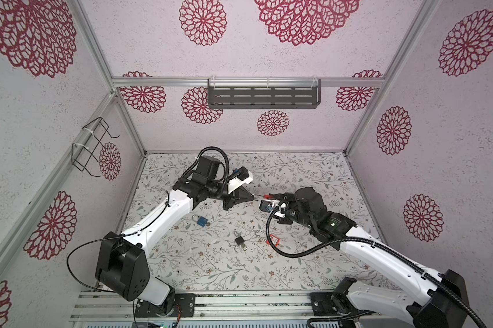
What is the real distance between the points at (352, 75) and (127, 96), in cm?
101.7
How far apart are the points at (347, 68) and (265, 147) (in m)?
0.55
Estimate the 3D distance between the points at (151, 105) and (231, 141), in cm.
45.1
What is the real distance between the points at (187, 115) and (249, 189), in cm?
48.8
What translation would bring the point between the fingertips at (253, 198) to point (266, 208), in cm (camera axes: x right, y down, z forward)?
3.0, 1.7, -10.9
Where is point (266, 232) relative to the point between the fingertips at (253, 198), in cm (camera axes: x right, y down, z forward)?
2.9, 8.5, -12.3
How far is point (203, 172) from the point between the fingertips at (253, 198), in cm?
21.0
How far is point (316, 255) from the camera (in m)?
0.88
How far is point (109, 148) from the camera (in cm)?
96.5
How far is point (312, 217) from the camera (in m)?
0.57
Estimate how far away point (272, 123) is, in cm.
114.9
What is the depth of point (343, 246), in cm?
52.7
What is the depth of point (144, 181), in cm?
110.6
